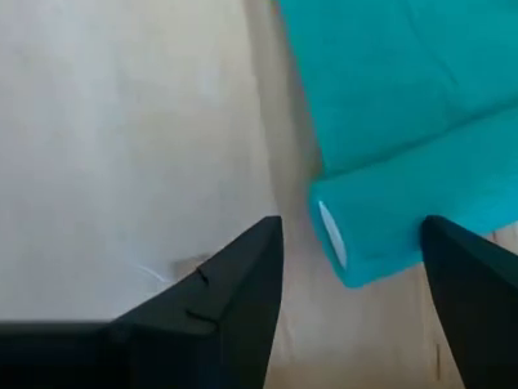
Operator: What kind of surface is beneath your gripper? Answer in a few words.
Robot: A pale, wood-like surface
Operator: Move the end effector until it points at the roll located at (476, 183) — how far in each direction, sideways and vertical (cm)? Use signs: + is right and up.
Robot: [3.1, 1.1]
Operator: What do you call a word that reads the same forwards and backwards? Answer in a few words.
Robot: A palindrome
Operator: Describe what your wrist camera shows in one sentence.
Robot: Two black gripper fingers are open around the end of a rolled-up piece of teal material that lies on a pale surface.
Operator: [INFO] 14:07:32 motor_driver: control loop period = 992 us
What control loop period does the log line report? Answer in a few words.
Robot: 992 us
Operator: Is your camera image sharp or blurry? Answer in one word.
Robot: Blurry
